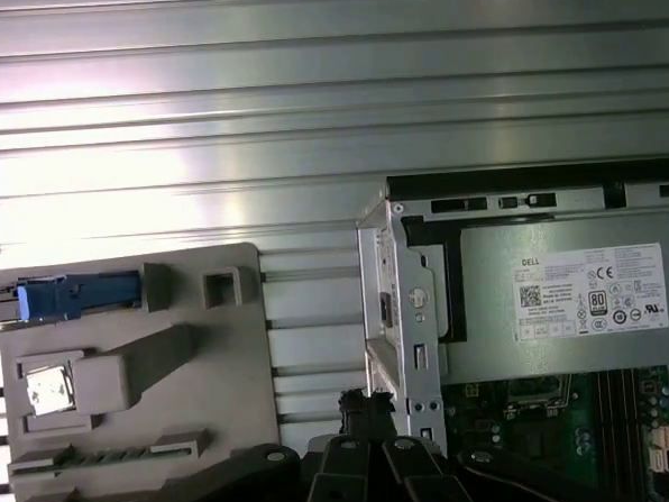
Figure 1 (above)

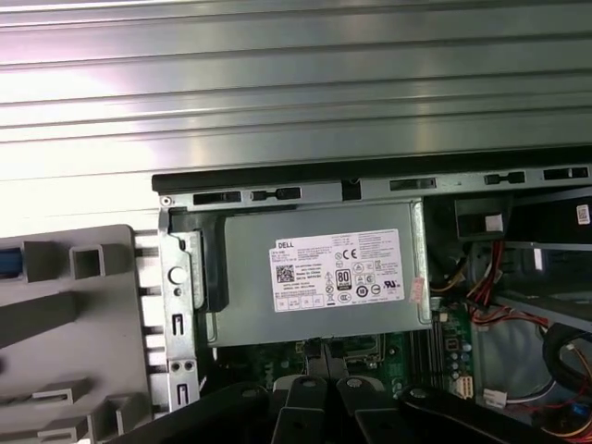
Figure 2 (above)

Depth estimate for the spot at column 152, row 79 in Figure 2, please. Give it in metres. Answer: ~0.373 meters
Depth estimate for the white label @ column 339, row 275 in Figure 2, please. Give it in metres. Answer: ~0.216 meters
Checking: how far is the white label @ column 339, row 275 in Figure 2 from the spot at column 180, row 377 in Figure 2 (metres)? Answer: ~0.104 meters
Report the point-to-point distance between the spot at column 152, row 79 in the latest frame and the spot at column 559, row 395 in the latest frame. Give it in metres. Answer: ~0.520 meters
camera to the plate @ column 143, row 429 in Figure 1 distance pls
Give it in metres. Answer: ~0.357 meters
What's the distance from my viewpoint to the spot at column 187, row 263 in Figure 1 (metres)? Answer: ~0.364 meters
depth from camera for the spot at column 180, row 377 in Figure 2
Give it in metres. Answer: ~0.197 meters
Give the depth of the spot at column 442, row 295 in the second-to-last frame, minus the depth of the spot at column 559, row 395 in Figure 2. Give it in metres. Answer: -0.157 meters
